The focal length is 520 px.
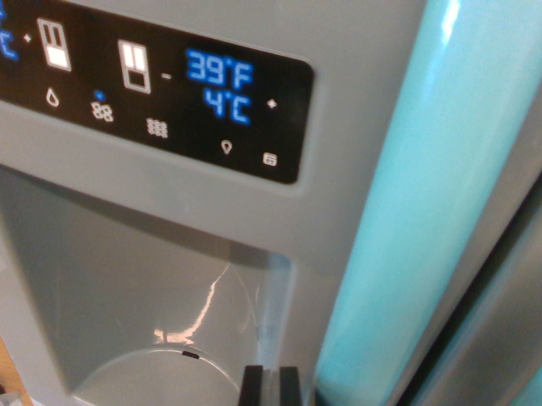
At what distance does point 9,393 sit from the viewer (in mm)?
495

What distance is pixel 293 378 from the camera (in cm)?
13.7

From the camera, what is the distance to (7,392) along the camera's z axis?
500 millimetres

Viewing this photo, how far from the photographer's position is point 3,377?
0.508m
